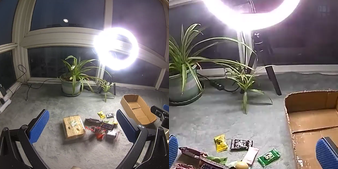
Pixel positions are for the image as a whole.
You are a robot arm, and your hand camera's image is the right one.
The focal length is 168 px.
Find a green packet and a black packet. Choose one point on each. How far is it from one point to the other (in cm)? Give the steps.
Green packet: at (268, 157), depth ≈ 34.9 cm
Black packet: at (241, 144), depth ≈ 38.2 cm
Offset in the image plane ≈ 6.4 cm
Depth offset = 38.2 - 34.9 = 3.3 cm
Distance = √(offset in the image plane² + depth offset²) = √(6.4² + 3.3²) = 7.2 cm
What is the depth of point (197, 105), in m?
0.537
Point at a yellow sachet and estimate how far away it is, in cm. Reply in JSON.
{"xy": [220, 143], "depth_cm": 39.0}
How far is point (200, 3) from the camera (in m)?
0.550
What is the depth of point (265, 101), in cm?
52.4
